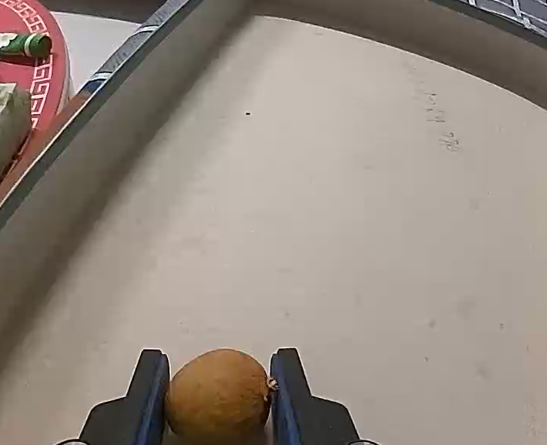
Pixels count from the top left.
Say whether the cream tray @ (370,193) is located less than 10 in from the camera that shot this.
Yep.
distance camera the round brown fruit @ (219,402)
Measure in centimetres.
Around 10.0 cm.
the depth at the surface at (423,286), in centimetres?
Depth: 15.3 cm.
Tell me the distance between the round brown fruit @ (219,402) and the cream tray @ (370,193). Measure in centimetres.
Straight line: 10.1 cm.
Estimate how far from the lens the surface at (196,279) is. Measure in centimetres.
Roughly 14.6 cm from the viewpoint.
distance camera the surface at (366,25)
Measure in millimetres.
The camera is 240 mm from the surface at (366,25).
